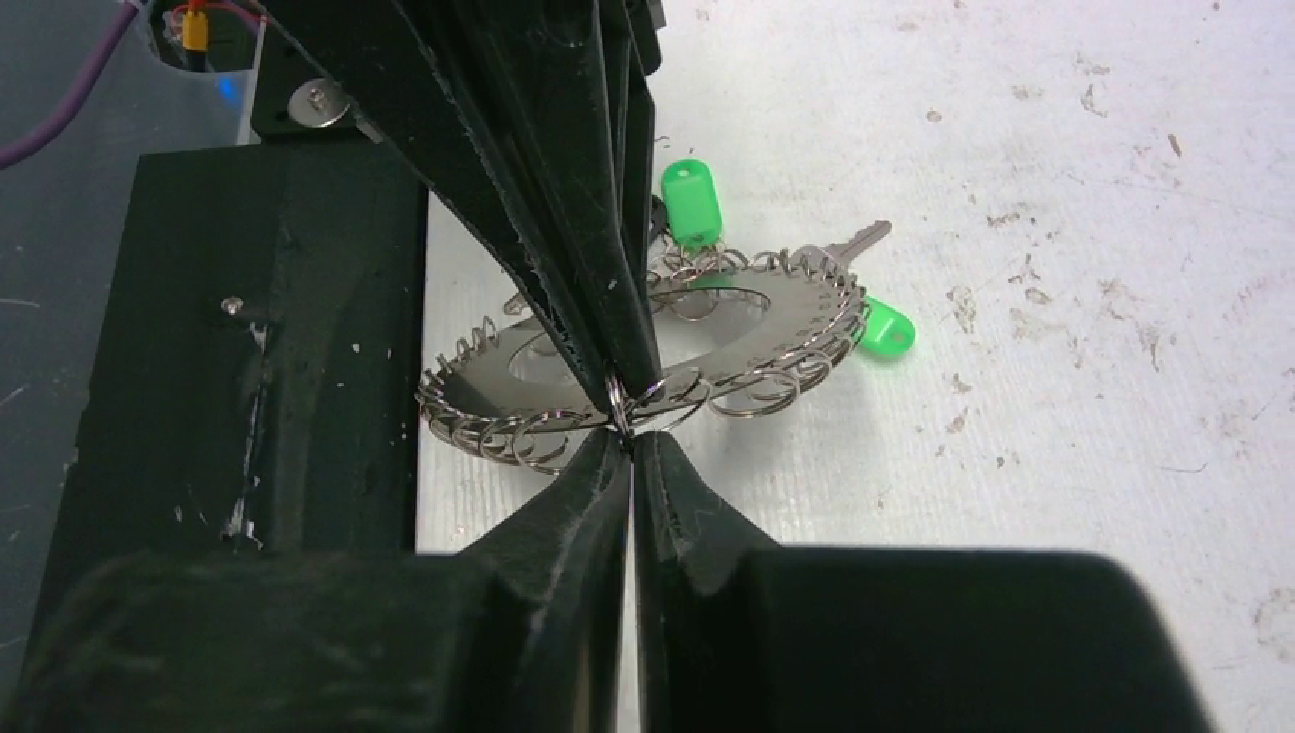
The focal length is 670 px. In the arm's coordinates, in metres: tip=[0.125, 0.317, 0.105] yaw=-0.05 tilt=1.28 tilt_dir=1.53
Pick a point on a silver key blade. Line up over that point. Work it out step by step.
Silver key blade: at (862, 243)
Where the gripper would land: (629, 446)
Gap right in the picture ≈ 0.093 m
Gap up in the picture ≈ 0.115 m
Picture right, in the arm's axes = (cos(yaw), sin(yaw)) = (cos(-0.05), sin(-0.05)) = (0.999, -0.050)
Picture up, in the arm's axes = (-sin(yaw), cos(yaw)) = (0.050, 0.999)
Move = gap right × picture right + gap up × picture up = 0.093 × (0.999, -0.050) + 0.115 × (0.050, 0.999) = (0.099, 0.110) m
New position = tip + move = (0.125, 0.317) + (0.099, 0.110) = (0.224, 0.427) m
Length of the move = √(0.099² + 0.110²) = 0.148 m
Lined up before the move (within 0.02 m)? 0.148 ≥ 0.02, so no
